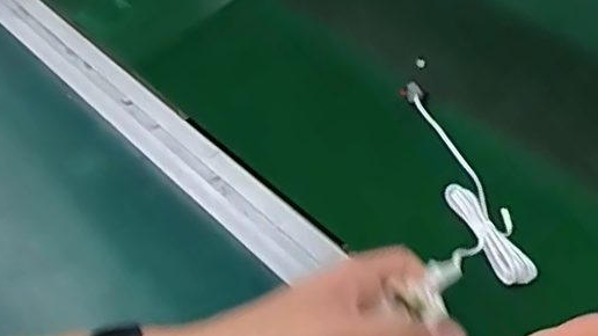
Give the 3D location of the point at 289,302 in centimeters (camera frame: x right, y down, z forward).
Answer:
(-0.4, 6.5, 34.3)

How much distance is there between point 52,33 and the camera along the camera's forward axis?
649mm

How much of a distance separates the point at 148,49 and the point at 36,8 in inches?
5.14

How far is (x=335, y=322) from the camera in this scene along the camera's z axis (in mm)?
321

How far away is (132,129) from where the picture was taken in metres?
0.57

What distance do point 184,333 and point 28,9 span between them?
45.7 centimetres

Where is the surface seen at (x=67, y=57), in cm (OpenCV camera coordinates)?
(-20.0, -9.7, 61.9)

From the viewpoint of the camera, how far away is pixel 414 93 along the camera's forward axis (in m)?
0.53

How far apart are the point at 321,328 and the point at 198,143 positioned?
24.3 cm

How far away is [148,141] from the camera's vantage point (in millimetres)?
563

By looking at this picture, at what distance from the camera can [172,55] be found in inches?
25.10

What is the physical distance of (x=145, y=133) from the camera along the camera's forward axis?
0.57 metres

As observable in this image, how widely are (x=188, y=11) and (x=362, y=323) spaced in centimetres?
40.9

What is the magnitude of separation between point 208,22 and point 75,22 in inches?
4.91

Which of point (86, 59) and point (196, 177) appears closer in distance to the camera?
point (196, 177)

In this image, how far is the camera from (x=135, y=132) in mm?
571

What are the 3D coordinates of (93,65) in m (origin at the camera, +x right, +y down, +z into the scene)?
(-0.176, -0.089, 0.611)

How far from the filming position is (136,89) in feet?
1.91

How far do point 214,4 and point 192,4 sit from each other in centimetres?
2.1
